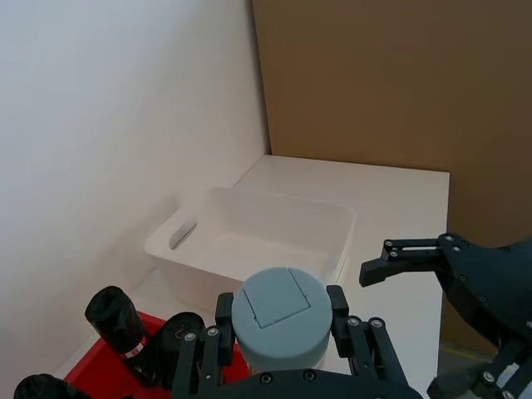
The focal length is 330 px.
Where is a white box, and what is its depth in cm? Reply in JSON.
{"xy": [231, 233], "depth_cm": 66.5}
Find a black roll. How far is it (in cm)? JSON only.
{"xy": [39, 386], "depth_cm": 28.7}
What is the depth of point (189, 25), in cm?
62.2
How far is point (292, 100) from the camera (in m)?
0.836
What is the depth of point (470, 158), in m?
0.723
